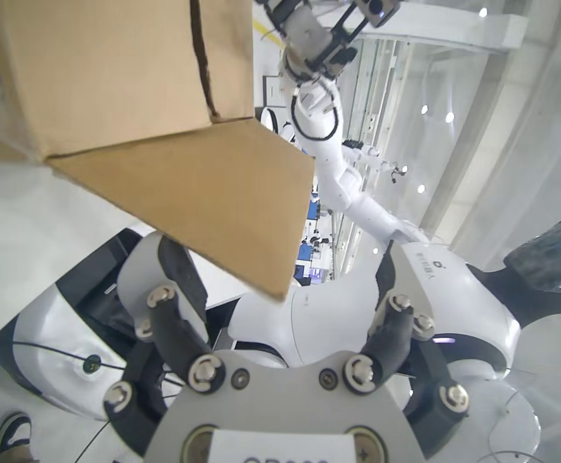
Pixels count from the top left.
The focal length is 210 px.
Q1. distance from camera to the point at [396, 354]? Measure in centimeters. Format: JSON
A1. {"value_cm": 6.7}

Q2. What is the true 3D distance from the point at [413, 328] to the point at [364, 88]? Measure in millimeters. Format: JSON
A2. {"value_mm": 8621}

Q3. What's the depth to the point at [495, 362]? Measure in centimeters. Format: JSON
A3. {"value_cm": 32.7}

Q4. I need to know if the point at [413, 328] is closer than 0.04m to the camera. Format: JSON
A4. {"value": false}

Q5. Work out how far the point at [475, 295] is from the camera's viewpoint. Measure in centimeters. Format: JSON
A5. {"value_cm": 36.8}

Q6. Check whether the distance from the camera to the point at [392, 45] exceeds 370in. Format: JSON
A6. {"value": false}

